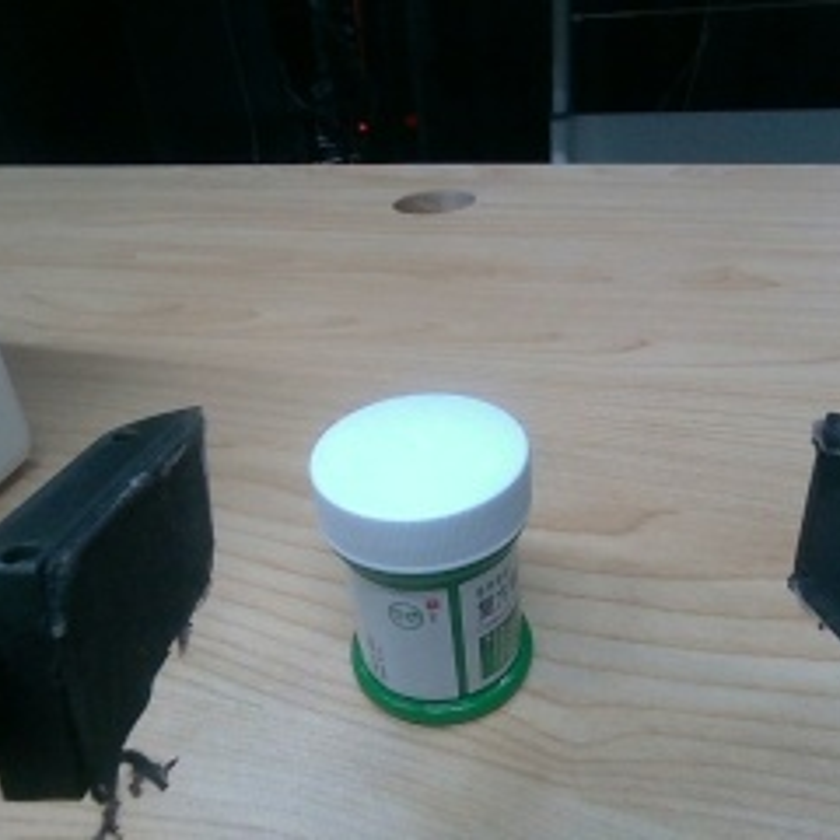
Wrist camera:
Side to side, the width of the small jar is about 0.032 metres.
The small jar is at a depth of 0.134 metres.
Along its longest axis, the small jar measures 0.065 metres.
